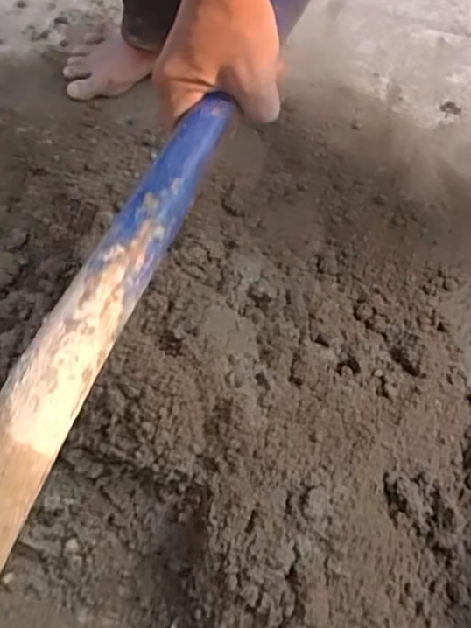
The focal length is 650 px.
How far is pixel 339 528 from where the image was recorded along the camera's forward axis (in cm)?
58.0

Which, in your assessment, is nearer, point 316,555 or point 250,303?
point 316,555

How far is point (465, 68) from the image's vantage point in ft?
2.863

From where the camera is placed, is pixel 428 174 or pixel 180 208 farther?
pixel 428 174

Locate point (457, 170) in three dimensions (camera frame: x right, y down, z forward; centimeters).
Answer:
(29.1, -19.0, 82.3)

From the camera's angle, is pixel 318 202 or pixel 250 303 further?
pixel 318 202

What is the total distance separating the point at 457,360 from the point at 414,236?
155 mm

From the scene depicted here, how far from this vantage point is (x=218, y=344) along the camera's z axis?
0.587 m

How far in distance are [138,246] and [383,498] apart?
39.6 cm

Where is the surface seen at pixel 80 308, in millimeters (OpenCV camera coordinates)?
(-74, -5, 314)

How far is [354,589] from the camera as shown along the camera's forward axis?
1.935 feet

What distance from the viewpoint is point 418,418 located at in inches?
26.26

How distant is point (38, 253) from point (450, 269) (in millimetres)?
483

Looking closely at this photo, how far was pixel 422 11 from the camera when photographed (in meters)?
0.900

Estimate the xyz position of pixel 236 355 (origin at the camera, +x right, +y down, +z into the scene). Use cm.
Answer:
(0.2, 3.2, 58.4)

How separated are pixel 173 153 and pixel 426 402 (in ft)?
1.399

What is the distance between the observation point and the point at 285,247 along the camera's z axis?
74.8 centimetres

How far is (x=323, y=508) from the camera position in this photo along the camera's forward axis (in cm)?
57.4

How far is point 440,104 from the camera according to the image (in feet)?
2.801

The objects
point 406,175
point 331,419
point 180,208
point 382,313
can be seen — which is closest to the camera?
point 180,208

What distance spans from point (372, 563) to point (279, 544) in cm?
9.9

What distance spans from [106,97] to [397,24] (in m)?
0.444

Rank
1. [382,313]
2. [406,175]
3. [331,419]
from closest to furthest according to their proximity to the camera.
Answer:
[331,419] < [382,313] < [406,175]
